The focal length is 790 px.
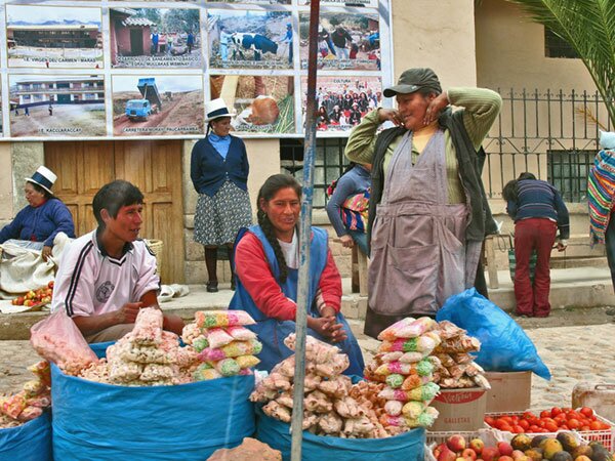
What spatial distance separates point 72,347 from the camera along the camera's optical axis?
10.7 ft

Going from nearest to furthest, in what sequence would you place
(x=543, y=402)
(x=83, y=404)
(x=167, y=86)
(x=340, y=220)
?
1. (x=83, y=404)
2. (x=543, y=402)
3. (x=340, y=220)
4. (x=167, y=86)

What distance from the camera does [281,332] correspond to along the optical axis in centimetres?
418

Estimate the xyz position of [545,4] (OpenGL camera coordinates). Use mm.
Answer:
(2854, 2706, -9469)

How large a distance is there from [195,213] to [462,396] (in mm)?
5549

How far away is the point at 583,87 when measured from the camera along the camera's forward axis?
1138 cm

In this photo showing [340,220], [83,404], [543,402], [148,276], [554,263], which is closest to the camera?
[83,404]

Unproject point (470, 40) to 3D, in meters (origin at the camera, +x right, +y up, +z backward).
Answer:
(2.06, 2.40, -9.96)

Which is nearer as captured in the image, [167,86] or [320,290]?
[320,290]

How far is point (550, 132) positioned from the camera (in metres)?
11.0

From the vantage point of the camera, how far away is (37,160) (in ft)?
28.5

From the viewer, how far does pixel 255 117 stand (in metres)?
9.19

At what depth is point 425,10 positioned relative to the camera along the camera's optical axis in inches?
385

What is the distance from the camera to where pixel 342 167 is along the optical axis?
9930mm

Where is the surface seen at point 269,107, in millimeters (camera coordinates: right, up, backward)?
(-448, 1440, -9219)

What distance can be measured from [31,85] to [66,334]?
233 inches

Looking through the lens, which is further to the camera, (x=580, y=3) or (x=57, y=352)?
(x=580, y=3)

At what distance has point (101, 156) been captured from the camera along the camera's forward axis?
30.0 feet

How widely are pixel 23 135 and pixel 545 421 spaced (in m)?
6.71

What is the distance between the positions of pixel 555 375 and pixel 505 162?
531cm

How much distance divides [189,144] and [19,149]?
1.84 meters

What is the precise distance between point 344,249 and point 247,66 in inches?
96.7
